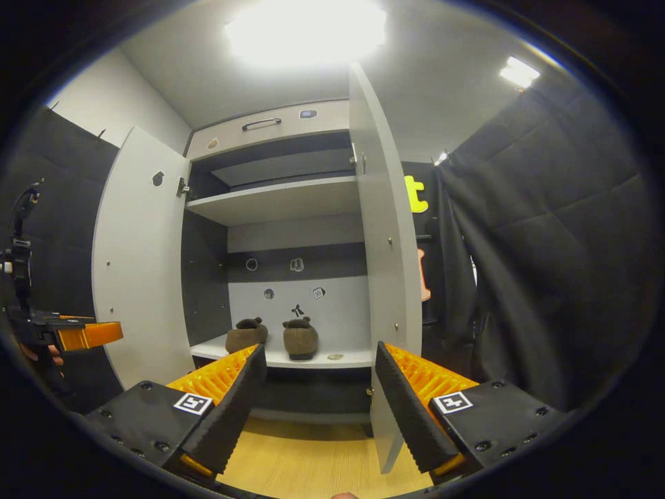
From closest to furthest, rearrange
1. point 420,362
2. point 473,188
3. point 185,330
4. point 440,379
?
point 440,379 < point 420,362 < point 185,330 < point 473,188

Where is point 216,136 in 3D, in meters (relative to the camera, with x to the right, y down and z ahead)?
(-0.334, -0.379, 0.510)

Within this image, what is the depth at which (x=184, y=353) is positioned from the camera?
40.1cm

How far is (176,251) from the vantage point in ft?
1.52

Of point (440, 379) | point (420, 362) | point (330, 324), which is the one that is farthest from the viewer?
point (330, 324)

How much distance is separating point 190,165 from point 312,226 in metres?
0.47

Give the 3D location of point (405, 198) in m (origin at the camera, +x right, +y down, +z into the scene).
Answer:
(0.068, -0.054, 0.194)

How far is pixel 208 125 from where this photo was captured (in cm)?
52.3

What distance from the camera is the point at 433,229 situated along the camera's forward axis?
1193mm

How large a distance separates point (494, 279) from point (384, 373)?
1068 mm

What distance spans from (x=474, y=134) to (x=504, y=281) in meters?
0.86

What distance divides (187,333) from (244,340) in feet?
0.54

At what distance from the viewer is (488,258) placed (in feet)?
3.02

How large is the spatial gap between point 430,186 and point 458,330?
993 mm

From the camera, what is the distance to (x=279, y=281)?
2.407 ft

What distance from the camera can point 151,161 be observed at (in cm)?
34.7

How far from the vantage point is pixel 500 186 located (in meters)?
0.77

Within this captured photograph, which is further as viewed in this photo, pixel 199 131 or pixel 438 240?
pixel 438 240

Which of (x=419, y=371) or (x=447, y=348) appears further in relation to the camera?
(x=447, y=348)

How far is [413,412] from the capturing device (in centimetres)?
6.8

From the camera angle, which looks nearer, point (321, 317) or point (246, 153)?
point (246, 153)

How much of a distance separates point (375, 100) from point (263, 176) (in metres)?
0.56

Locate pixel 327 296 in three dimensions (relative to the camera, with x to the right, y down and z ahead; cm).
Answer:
(-1.6, 17.5, 71.6)
